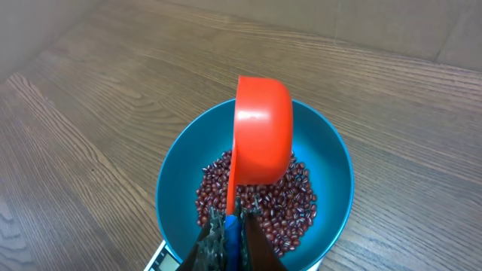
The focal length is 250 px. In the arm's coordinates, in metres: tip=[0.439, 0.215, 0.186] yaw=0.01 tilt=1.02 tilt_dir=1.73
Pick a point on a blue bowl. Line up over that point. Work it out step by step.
Blue bowl: at (330, 162)
Where the gripper would land: (284, 266)
Error right in the picture ≈ 0.056 m
Error up in the picture ≈ 0.075 m
Picture right, in the arm's axes = (cos(yaw), sin(yaw)) = (cos(0.01), sin(0.01)) = (1.000, 0.010)
Picture up, in the arm's axes = (-sin(yaw), cos(yaw)) = (-0.010, 1.000)
Move = error right × picture right + error up × picture up = 0.056 × (1.000, 0.010) + 0.075 × (-0.010, 1.000) = (0.055, 0.076) m
New position = tip + move = (0.439, 0.215) + (0.055, 0.076) = (0.494, 0.291) m
Distance to move = √(0.055² + 0.076²) = 0.094 m
Lined up to begin with (within 0.02 m)? 0.094 ≥ 0.02, so no
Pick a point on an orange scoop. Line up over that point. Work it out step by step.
Orange scoop: at (262, 132)
Where the gripper would land: (284, 266)
Error right in the picture ≈ 0.011 m (measured parallel to the ground, though from here the point appears left of the landing spot)
Error up in the picture ≈ 0.040 m
Picture right, in the arm's axes = (cos(yaw), sin(yaw)) = (cos(0.01), sin(0.01)) = (1.000, 0.010)
Picture up, in the arm's axes = (-sin(yaw), cos(yaw)) = (-0.010, 1.000)
Move = error right × picture right + error up × picture up = 0.011 × (1.000, 0.010) + 0.040 × (-0.010, 1.000) = (0.011, 0.040) m
New position = tip + move = (0.439, 0.215) + (0.011, 0.040) = (0.450, 0.255) m
Distance to move = √(0.011² + 0.040²) = 0.041 m
Lined up to begin with (within 0.02 m)? 0.041 ≥ 0.02, so no
